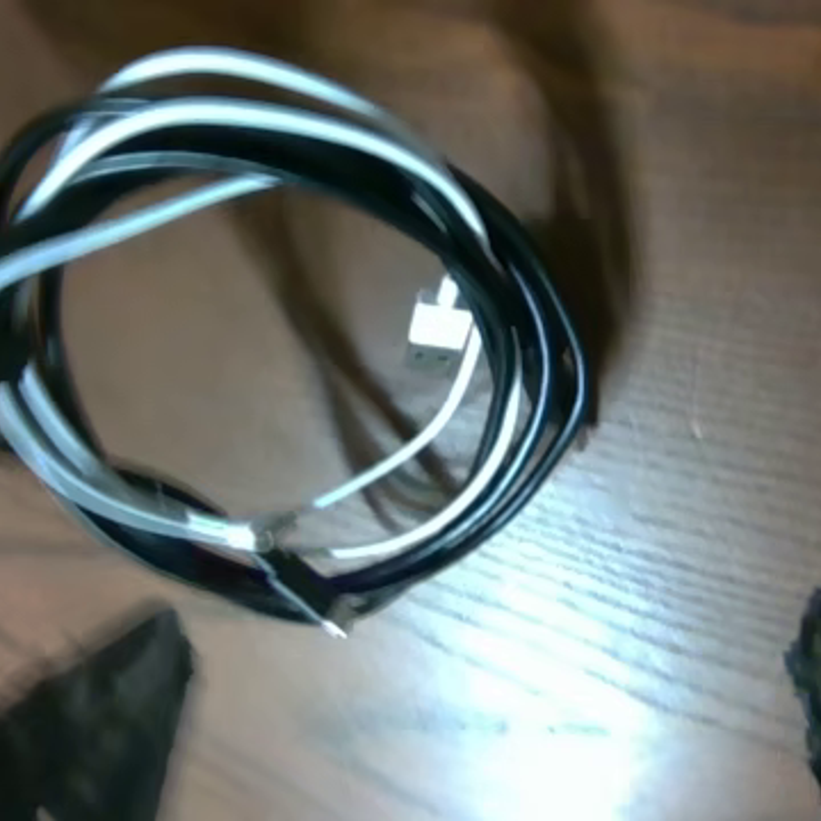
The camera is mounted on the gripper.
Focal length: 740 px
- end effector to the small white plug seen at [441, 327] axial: 14 cm
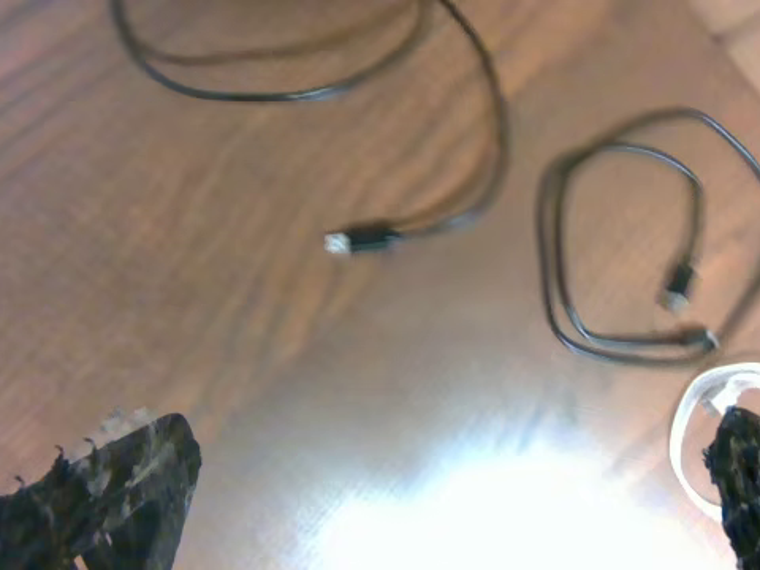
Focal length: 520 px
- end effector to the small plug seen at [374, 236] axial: 25 cm
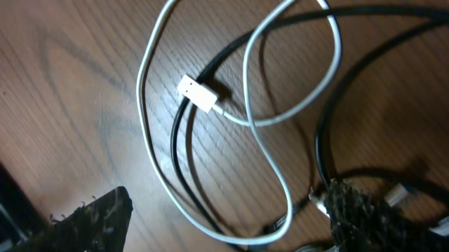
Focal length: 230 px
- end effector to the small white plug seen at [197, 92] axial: 7 cm
